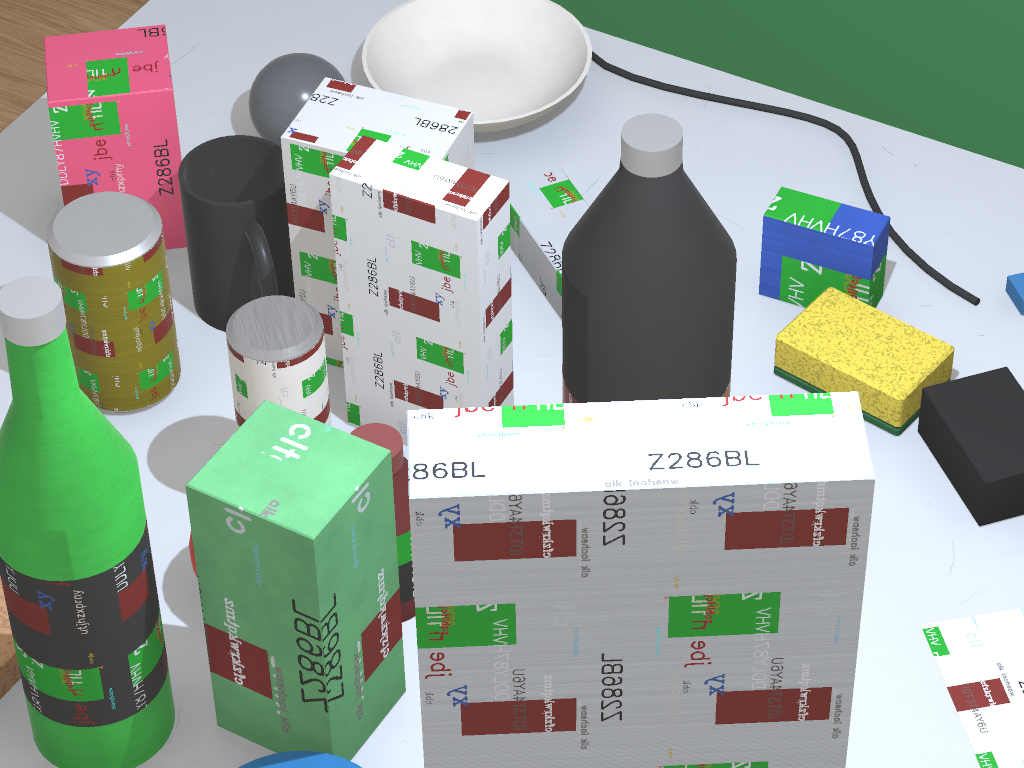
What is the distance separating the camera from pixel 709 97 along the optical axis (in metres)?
1.888

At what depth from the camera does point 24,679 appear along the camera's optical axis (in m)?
1.452

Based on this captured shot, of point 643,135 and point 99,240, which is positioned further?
point 99,240

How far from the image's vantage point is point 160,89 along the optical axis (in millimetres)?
1703

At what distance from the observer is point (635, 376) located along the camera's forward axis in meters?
1.417

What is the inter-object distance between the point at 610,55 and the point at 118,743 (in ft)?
2.225

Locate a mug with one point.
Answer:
[235, 225]

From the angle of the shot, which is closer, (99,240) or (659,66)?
(99,240)

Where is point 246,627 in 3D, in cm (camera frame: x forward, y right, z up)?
(142.7, -13.4, -12.3)

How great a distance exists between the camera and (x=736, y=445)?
1.250m

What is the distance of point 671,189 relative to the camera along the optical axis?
1373 mm

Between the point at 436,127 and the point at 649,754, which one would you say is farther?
the point at 436,127

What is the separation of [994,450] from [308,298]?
0.411 meters

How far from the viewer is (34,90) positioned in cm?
300.5

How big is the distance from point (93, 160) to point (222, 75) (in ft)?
0.696

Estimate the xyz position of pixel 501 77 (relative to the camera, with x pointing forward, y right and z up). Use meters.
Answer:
(1.907, -0.007, 0.207)

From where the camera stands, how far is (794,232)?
5.582ft

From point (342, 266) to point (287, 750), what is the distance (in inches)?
10.95
